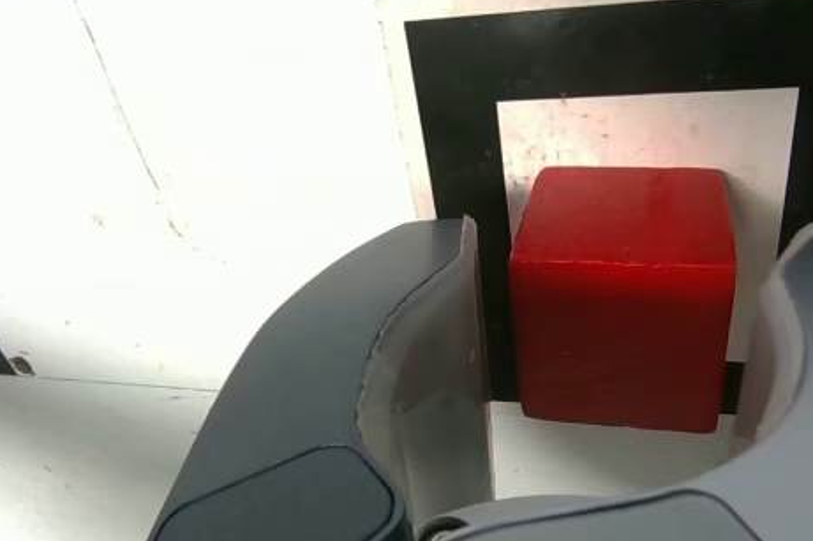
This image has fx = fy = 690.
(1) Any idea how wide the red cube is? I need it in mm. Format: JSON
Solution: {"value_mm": 38}
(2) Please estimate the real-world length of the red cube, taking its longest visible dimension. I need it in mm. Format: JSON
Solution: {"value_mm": 55}
